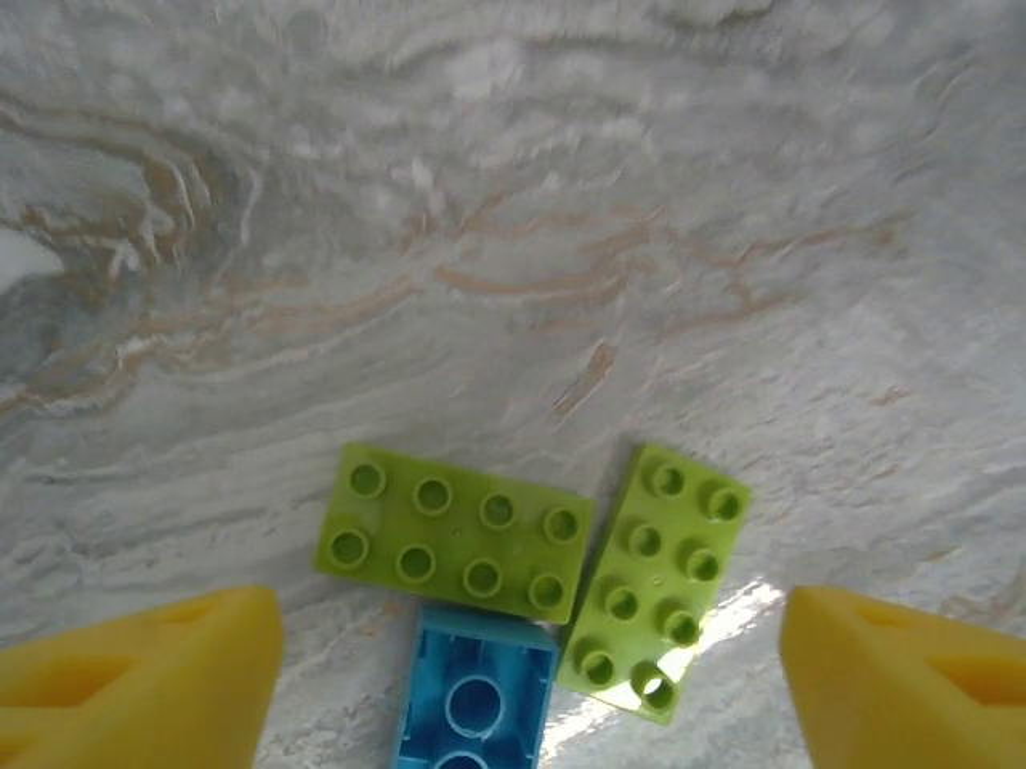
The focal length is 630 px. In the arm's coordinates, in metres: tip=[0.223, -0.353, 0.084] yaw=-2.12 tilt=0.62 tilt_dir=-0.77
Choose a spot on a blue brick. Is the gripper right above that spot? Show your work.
Blue brick: pixel (470, 705)
Spot straight below the gripper: (491, 569)
Gap right in the image: about -0.005 m
Gap up in the image: about -0.029 m
Image right, in the arm's axes = (cos(yaw), sin(yaw)) = (cos(-2.12), sin(-2.12)) = (-0.522, -0.853)
Image up, in the arm's axes = (-sin(yaw), cos(yaw)) = (0.853, -0.522)
Move = gap right * image right + gap up * image up = -0.005 * (-0.522, -0.853) + (-0.029) * (0.853, -0.522) = (-0.022, 0.019) m
Target = tip + move = (0.223, -0.353) + (-0.022, 0.019) = (0.201, -0.334) m
Length of the move = sqrt((-0.022)^2 + 0.019^2) = 0.029 m
Lined up (within 0.02 m)? 0.029 >= 0.02, so no
